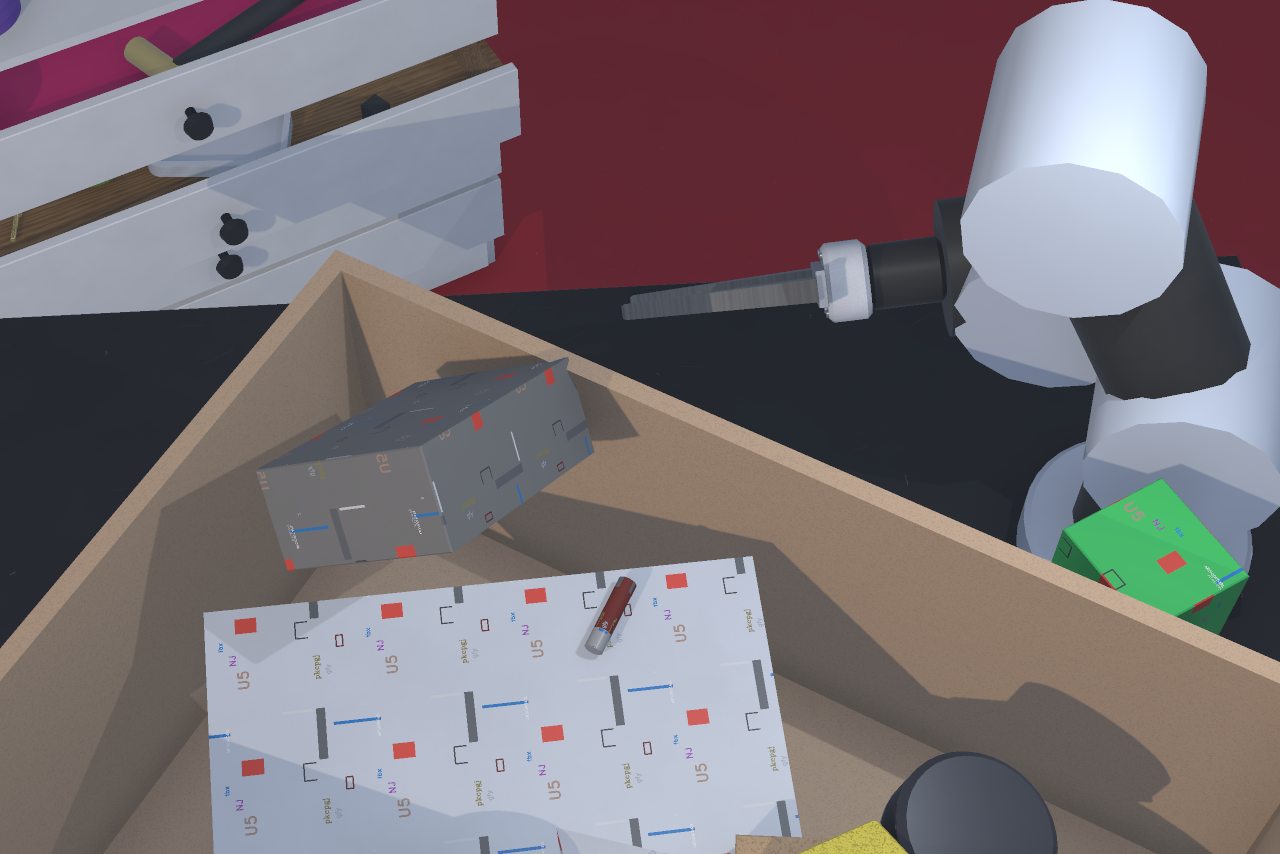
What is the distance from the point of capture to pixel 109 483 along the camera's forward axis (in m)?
1.247

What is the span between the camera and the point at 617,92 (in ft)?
8.016

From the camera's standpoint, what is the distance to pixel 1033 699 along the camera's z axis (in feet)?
3.429

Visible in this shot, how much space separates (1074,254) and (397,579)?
1.609 feet

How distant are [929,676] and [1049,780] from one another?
3.87 inches

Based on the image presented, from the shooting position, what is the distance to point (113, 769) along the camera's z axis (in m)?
1.063

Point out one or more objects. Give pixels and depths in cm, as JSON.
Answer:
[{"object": "box", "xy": [426, 466], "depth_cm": 90.8}]

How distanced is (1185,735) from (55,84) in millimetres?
1286

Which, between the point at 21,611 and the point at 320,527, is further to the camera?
the point at 21,611

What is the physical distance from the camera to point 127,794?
109.2 centimetres

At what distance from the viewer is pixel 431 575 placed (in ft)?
3.957

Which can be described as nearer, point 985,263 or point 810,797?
point 985,263

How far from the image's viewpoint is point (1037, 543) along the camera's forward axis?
1.189m

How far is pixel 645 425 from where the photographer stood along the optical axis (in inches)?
40.68

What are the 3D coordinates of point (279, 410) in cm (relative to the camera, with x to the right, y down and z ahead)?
(-20.4, -0.9, 107.0)

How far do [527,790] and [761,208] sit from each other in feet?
4.734

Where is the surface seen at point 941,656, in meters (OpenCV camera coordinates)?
(0.168, 0.128, 1.059)
